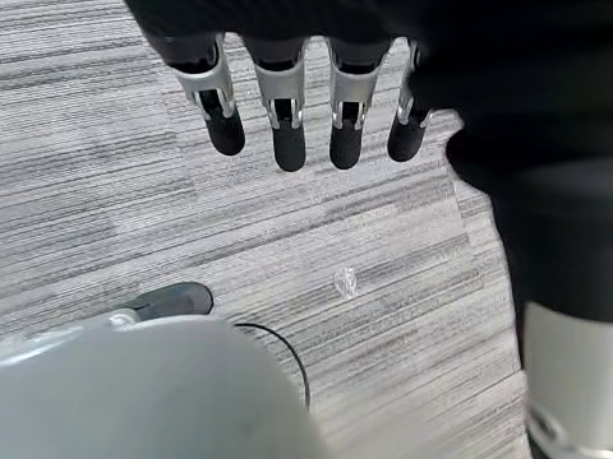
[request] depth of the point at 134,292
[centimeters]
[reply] Approximately 53.6 cm.
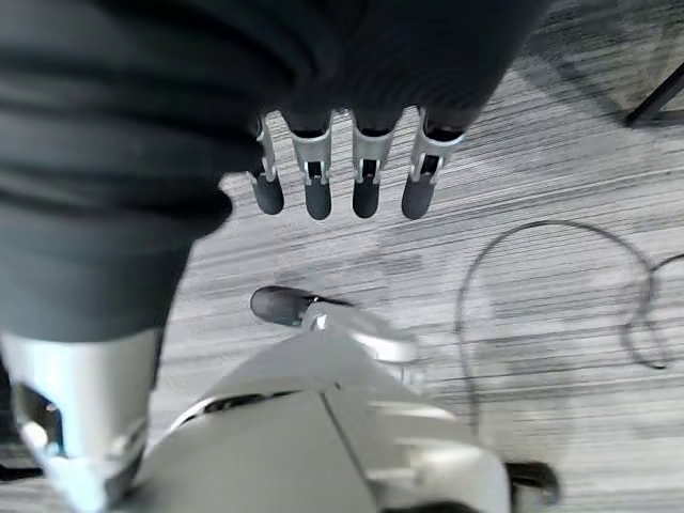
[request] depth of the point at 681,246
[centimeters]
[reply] Approximately 47.9 cm.
